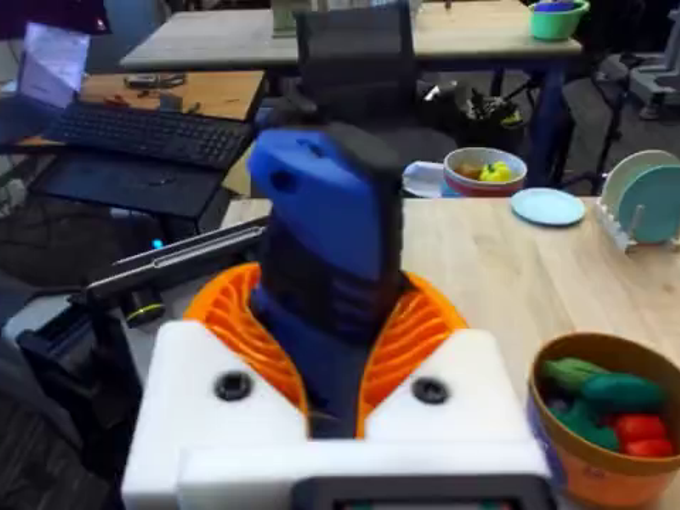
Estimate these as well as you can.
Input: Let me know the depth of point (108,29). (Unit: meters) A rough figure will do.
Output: Point (108,29) sits about 1.7 m away.
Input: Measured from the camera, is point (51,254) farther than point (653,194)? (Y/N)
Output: Y
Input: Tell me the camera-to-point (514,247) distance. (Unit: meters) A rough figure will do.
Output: Point (514,247) sits about 0.8 m away.
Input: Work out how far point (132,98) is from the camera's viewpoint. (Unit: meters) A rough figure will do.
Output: Maybe 1.7 m.
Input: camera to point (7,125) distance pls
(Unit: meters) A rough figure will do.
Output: Around 1.5 m.
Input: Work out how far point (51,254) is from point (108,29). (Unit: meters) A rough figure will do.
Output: ~1.1 m
